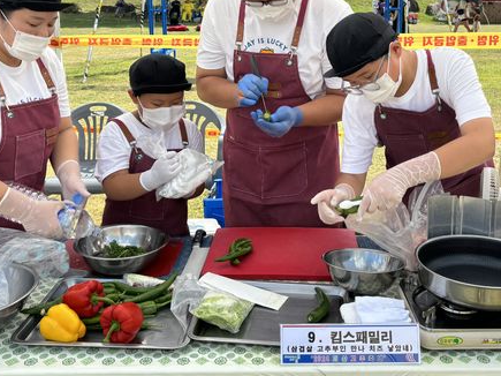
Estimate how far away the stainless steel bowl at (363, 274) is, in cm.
189.9
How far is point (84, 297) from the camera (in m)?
1.721
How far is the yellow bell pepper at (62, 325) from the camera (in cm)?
162.9
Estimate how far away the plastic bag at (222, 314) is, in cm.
168.4
